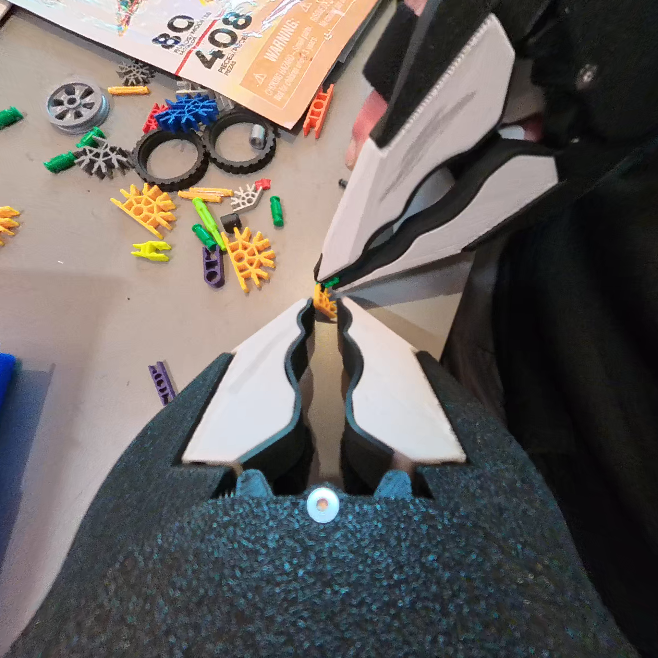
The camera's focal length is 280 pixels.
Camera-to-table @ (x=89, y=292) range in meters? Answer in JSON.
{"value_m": 0.156}

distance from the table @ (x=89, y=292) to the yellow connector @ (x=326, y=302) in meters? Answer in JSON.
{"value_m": 0.134}

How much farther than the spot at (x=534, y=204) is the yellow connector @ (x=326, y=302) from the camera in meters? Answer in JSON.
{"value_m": 0.038}

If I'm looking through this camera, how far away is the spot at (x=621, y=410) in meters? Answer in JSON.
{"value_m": 0.140}

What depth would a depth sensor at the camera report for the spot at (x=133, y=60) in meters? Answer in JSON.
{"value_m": 0.190}

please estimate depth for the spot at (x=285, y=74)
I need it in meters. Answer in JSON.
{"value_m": 0.175}

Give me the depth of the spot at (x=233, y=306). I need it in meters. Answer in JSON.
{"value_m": 0.154}

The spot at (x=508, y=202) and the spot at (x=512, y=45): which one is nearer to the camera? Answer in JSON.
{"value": "spot at (x=512, y=45)"}

